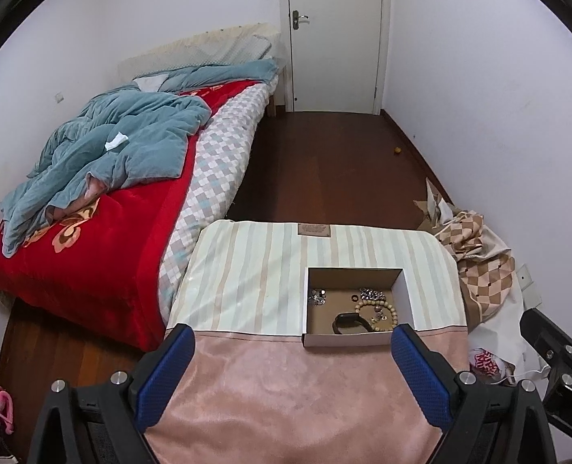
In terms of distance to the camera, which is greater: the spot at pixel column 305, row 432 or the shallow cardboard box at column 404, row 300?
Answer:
shallow cardboard box at column 404, row 300
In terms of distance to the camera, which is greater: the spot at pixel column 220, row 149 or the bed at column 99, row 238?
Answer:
spot at pixel column 220, row 149
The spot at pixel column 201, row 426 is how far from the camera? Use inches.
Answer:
11.5
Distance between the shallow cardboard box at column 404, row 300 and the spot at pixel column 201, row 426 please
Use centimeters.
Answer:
40.4
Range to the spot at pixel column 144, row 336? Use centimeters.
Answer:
51.8
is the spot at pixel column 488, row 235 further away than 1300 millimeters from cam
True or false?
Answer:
False.
